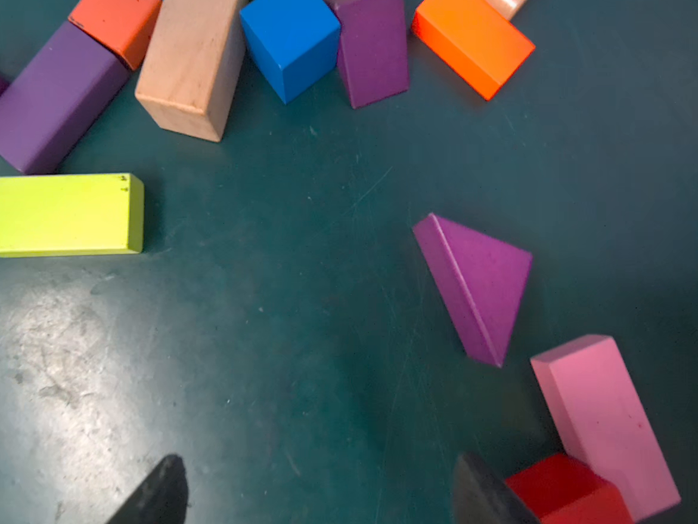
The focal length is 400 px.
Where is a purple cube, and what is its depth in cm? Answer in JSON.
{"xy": [54, 100], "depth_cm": 17.2}
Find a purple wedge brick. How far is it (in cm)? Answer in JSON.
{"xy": [364, 0], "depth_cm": 16.3}
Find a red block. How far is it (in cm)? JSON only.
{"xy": [574, 501], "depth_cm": 13.9}
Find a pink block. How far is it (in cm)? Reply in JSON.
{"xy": [582, 373], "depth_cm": 15.8}
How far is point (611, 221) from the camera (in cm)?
18.2
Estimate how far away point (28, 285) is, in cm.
17.5
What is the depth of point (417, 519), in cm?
16.3
